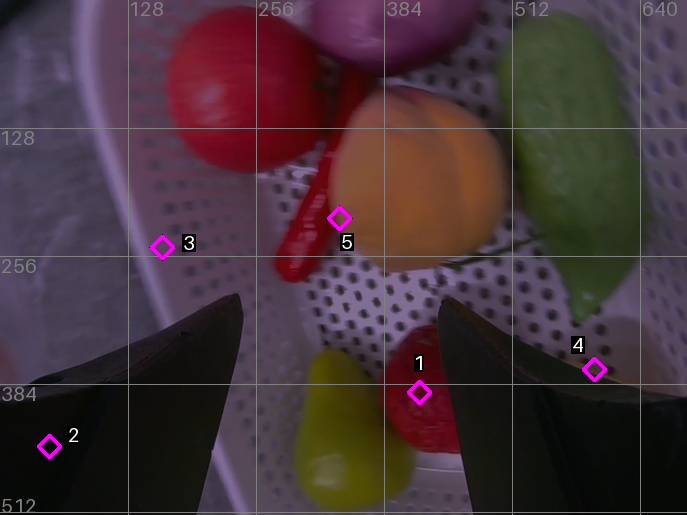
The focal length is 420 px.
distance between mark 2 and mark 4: 24.3 centimetres
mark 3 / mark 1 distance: 14.5 centimetres
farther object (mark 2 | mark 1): Mark 1
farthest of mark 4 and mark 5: Mark 4
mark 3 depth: 21.3 centimetres
